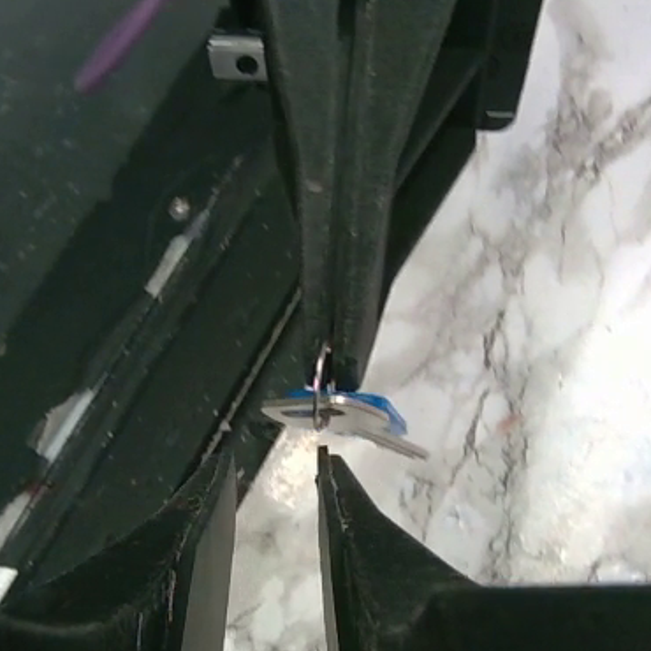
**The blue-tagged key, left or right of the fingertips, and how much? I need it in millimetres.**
About 17 mm right, I think.

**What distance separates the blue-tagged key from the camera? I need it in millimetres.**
139 mm, roughly.

